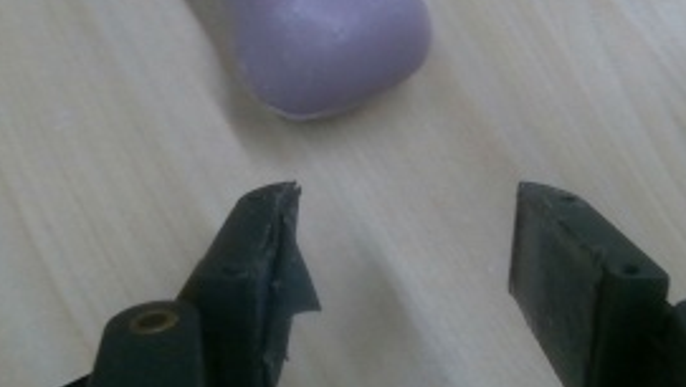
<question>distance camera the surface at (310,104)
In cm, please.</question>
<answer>13.7 cm</answer>
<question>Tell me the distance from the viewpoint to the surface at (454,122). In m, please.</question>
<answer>0.163 m</answer>
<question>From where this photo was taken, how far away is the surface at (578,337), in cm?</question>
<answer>7.7 cm</answer>
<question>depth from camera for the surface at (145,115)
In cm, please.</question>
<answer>14.6 cm</answer>
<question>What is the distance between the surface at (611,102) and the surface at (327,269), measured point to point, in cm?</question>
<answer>10.8 cm</answer>
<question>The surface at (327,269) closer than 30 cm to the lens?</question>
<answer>Yes</answer>
